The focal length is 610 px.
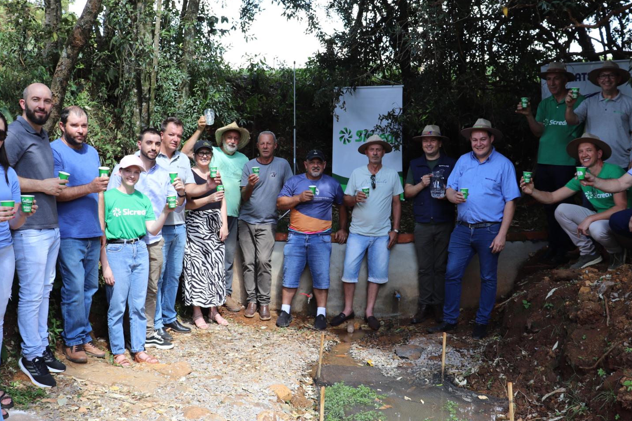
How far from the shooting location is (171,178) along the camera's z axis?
5.57 meters

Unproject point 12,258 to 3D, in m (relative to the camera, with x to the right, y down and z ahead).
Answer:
(-2.01, 0.32, 3.97)

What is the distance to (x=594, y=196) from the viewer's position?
5.97 metres

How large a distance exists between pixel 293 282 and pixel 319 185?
3.73ft

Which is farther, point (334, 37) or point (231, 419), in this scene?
point (334, 37)

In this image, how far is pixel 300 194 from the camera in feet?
22.0

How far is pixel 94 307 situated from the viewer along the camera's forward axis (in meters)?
5.77

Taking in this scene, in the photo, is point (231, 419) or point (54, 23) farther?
point (54, 23)

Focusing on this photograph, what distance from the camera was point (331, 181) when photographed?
6.85 metres

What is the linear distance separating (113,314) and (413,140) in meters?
4.70

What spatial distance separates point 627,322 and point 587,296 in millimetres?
509

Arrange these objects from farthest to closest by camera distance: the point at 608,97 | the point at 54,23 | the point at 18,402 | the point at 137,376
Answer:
1. the point at 54,23
2. the point at 608,97
3. the point at 137,376
4. the point at 18,402

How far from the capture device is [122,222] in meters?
4.96

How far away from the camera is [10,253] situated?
3939mm

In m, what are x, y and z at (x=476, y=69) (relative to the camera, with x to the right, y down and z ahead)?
(2.08, -1.84, 7.98)

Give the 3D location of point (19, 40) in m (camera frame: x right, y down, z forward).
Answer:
(-4.01, -2.30, 8.17)

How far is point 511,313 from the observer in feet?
19.7

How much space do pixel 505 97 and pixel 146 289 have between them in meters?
5.35

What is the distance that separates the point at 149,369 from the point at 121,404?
0.76 metres

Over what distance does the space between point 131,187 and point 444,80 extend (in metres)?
4.57

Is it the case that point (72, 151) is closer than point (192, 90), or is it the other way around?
point (72, 151)

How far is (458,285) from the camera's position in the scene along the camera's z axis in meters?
6.32

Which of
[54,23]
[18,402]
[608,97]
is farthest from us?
[54,23]
